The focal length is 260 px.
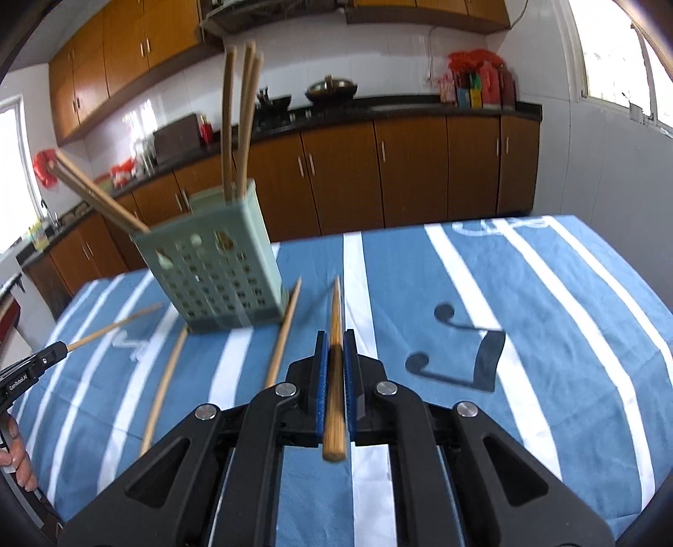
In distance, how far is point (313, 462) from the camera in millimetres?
152

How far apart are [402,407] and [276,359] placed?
183 mm

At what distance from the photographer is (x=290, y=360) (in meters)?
0.23

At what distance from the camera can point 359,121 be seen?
114.4 cm

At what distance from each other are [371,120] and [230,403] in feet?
4.34

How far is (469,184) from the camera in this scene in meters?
1.35

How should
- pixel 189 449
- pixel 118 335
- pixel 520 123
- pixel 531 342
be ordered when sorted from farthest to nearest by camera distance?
pixel 520 123, pixel 118 335, pixel 531 342, pixel 189 449

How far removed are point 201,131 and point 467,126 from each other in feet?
5.79

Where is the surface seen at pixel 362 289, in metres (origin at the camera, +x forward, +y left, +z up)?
(0.301, -0.030, -0.019)

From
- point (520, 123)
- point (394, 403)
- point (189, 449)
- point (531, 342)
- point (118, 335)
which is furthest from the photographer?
point (520, 123)

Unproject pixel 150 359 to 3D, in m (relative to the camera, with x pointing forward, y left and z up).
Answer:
(0.248, 0.230, -0.107)

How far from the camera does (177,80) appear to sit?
1.26m

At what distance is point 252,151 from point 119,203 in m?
1.02

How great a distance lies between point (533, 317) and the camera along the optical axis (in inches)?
8.53

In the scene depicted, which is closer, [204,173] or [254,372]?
[254,372]

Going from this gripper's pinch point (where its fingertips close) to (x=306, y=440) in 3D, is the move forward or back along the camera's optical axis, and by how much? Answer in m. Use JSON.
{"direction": "back", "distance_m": 0.064}

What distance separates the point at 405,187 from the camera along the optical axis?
1.37 metres

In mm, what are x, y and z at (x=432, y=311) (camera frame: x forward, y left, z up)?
(256, -99, -39)

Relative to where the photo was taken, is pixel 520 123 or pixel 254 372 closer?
pixel 254 372

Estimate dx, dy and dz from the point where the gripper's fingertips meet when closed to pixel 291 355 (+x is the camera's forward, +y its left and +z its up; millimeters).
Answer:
(109, 44, -42)

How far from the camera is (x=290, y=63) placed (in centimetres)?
132.6

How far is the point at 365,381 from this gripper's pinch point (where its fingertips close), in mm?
44

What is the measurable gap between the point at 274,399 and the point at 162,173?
63.19 inches

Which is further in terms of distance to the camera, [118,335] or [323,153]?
[323,153]

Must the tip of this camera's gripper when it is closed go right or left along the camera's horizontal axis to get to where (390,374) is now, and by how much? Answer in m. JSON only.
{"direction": "right", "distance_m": 0.045}

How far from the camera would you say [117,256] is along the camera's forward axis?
141.5cm

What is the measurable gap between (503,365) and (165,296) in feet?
1.50
